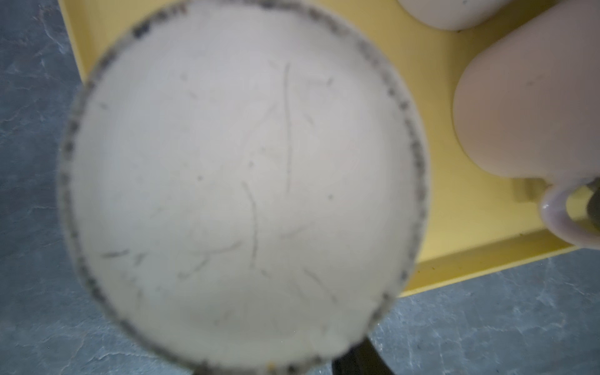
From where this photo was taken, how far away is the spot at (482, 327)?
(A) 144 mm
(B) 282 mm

(A) 144 mm

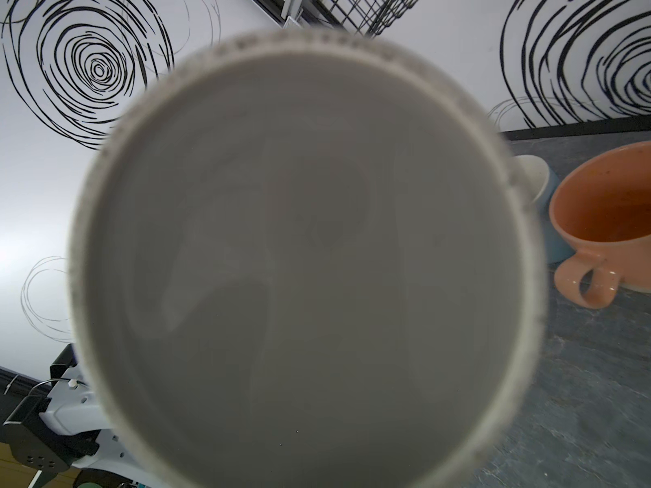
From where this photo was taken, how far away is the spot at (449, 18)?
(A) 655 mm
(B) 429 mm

(B) 429 mm

